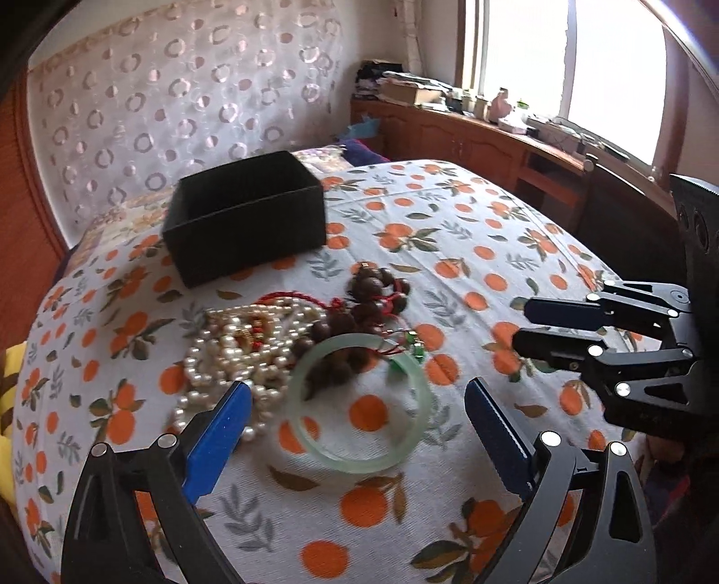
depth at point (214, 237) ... 0.18 m
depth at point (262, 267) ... 0.21 m
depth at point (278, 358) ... 0.14 m
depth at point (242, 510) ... 0.10 m
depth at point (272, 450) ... 0.12 m
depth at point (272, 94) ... 1.48 m
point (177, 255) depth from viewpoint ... 0.17 m
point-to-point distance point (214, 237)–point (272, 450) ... 0.15 m
